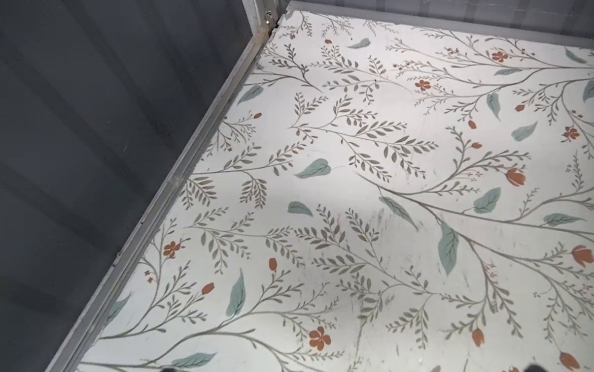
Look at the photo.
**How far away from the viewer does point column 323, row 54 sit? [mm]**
388 mm

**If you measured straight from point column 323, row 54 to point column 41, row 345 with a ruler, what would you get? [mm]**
355 mm

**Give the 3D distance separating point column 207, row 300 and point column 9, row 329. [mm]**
137 mm

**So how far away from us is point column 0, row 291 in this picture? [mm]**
264 mm

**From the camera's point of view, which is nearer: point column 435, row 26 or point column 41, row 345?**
point column 41, row 345

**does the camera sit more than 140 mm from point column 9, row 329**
yep

